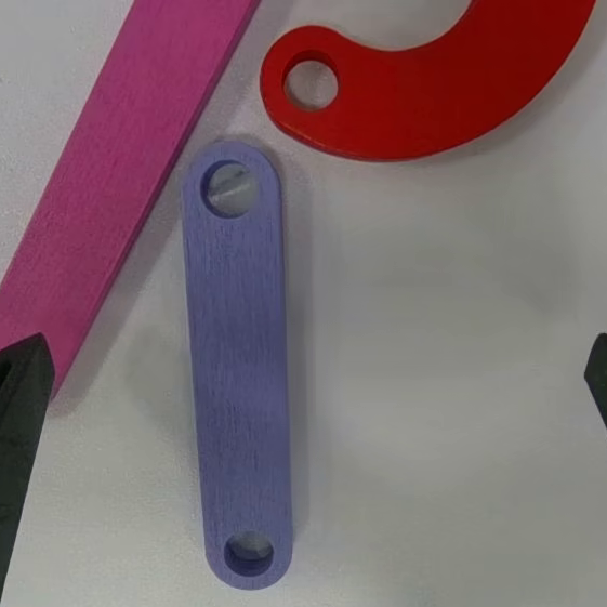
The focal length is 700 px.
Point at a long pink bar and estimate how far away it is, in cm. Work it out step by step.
Pixel: (176, 39)
Edges: (57, 163), (149, 210)
Apparent span = √((149 - 57)² + (210 - 163)²) = 103 px
Physical span ≈ 1.9 cm
Depth = focal length · physical span / apparent span = 700 · 1.9 / 103 = 12.9 cm
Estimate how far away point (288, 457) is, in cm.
14.0
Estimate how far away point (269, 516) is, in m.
0.143
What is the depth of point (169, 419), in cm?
14.4
